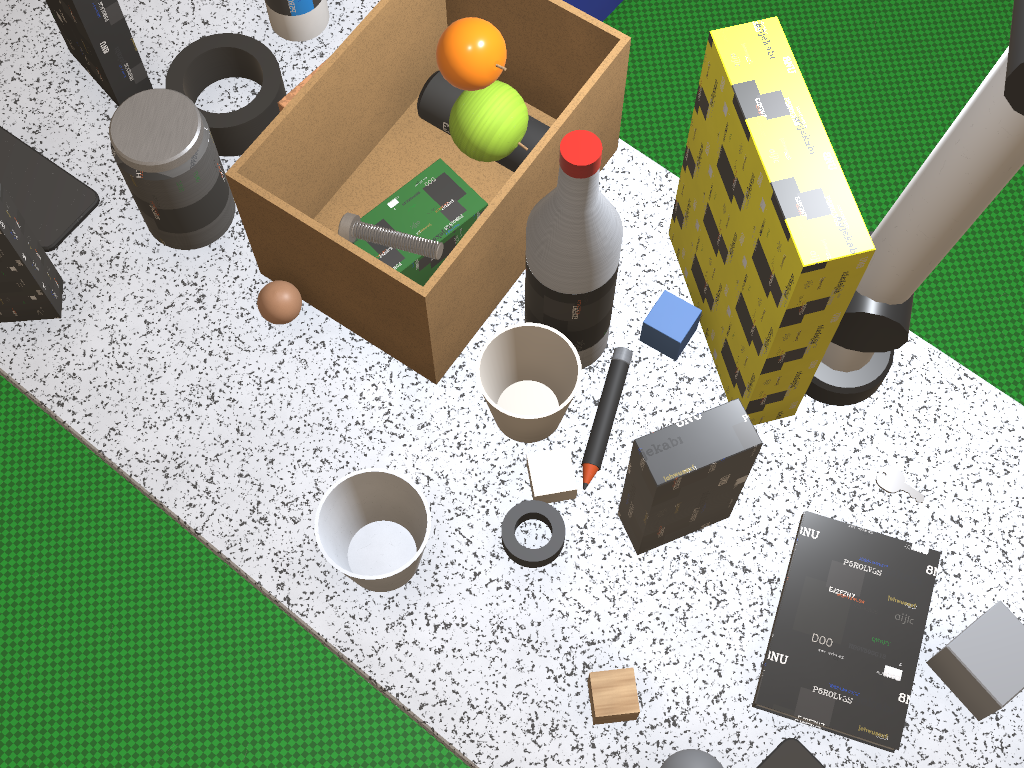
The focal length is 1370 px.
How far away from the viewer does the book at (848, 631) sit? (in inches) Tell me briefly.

44.0 inches from the camera.

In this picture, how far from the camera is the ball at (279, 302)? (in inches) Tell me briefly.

About 47.8 inches from the camera.

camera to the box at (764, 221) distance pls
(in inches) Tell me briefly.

39.0 inches or so.

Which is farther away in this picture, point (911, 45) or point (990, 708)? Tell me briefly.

Point (911, 45) is more distant.

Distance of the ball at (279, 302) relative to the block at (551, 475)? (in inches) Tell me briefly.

~11.3 inches

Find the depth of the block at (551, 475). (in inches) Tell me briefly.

About 45.8 inches.

